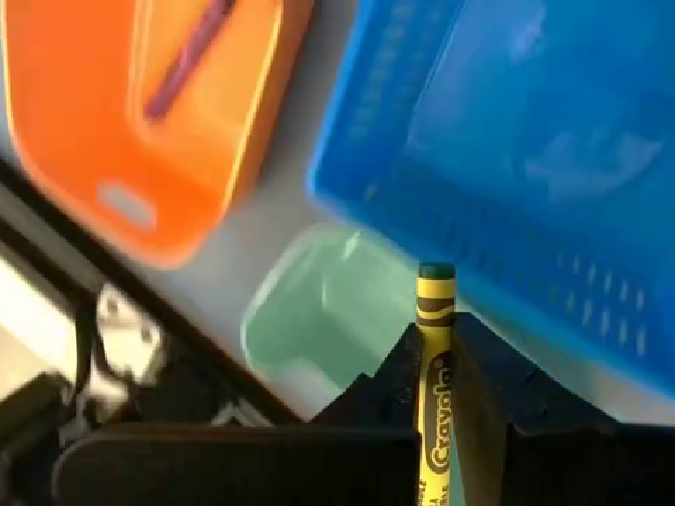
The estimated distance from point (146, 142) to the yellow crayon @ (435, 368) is twenty-two centimetres.
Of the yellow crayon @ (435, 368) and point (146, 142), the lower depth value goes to the yellow crayon @ (435, 368).
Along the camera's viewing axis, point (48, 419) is twenty-four centimetres out.
